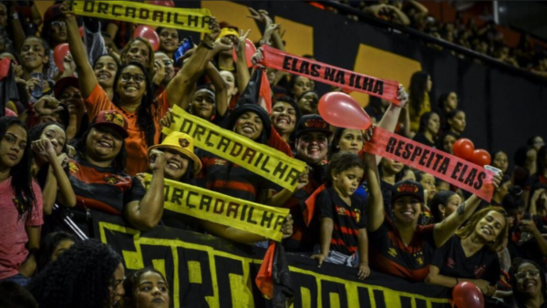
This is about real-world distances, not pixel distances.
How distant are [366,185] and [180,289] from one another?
322 cm

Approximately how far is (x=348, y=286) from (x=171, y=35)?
448cm

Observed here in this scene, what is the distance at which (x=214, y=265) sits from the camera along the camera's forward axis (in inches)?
382

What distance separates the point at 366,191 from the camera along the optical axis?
12.0 metres

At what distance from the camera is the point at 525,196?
17468mm

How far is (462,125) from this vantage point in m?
18.7

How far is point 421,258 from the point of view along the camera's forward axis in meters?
11.8

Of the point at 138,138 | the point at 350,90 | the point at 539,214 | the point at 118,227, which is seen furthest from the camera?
the point at 539,214

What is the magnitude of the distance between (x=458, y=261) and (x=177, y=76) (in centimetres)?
257

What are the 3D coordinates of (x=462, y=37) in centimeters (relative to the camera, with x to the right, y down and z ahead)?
(285, -175, 2419)

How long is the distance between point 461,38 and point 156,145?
47.8 ft

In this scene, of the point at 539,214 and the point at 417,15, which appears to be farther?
the point at 417,15

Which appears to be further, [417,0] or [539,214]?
[417,0]

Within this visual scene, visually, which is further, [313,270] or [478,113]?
[478,113]

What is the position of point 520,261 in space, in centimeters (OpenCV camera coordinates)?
(201, 88, 1307)

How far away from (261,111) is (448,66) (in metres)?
11.2

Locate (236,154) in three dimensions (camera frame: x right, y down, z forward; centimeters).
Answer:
(-24, 0, 1048)

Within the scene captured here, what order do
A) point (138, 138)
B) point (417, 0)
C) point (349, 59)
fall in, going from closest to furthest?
point (138, 138) → point (349, 59) → point (417, 0)

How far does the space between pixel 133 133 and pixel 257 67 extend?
1879 millimetres

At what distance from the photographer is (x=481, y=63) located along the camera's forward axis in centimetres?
2321

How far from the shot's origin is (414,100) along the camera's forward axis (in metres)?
19.9

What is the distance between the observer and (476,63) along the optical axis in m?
22.9

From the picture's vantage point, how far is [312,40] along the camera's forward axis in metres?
19.6
